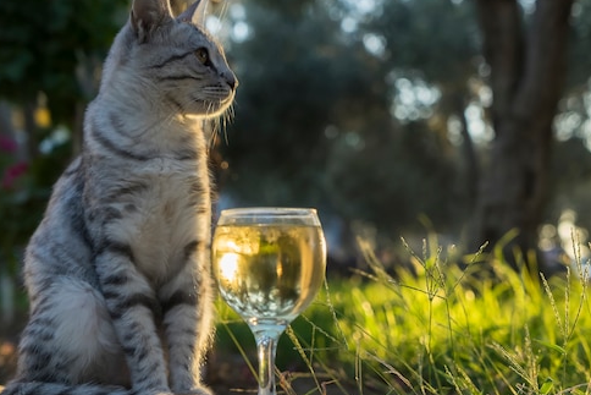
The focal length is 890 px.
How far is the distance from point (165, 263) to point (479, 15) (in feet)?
15.1

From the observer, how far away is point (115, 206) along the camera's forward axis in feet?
8.05

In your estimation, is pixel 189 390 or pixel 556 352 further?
pixel 556 352

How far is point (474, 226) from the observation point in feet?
21.6

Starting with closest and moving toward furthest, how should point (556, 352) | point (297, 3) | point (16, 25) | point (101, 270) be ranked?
point (101, 270)
point (556, 352)
point (16, 25)
point (297, 3)

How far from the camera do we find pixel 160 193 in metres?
2.49

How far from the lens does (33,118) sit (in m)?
8.01

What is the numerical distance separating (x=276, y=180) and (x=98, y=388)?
15.1 m

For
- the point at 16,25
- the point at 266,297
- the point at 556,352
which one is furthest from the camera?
the point at 16,25

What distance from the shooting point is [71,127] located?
664 centimetres

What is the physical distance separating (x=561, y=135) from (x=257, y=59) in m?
5.87

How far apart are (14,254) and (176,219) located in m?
4.70

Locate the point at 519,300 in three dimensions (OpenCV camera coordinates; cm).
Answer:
(109, 50, 434)

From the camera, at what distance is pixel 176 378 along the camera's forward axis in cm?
253

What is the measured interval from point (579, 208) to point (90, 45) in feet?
60.1

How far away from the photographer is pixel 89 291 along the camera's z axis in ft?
8.26

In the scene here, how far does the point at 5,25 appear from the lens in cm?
615

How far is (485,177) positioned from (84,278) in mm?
4545

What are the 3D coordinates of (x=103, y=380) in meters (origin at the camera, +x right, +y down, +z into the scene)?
(-0.56, 0.54, 2.60)

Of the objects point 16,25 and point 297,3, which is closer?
point 16,25

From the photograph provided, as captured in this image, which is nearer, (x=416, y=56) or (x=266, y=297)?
(x=266, y=297)

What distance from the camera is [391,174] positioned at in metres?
17.6

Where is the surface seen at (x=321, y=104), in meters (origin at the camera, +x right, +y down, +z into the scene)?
(0.48, -1.68, 16.08)
